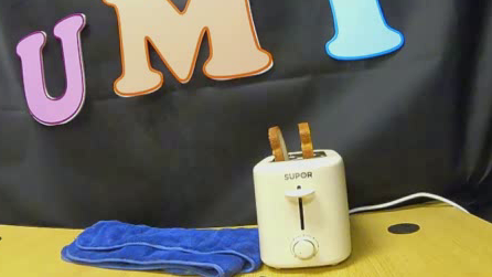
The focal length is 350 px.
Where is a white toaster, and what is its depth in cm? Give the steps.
Position in the image: (302, 198)
Edges: (257, 214), (346, 205)
Span in the image = √((346 − 257)² + (214 − 205)²) = 89 px
Physical span ≈ 11.9 cm
Distance from the camera = focal length × physical span / span in the image = 350 × 11.9 / 89 = 46.8 cm
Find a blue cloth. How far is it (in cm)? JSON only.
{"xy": [116, 245], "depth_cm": 54.4}
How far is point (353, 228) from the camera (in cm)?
59.9
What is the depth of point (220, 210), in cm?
80.8
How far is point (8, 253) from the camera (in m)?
0.581
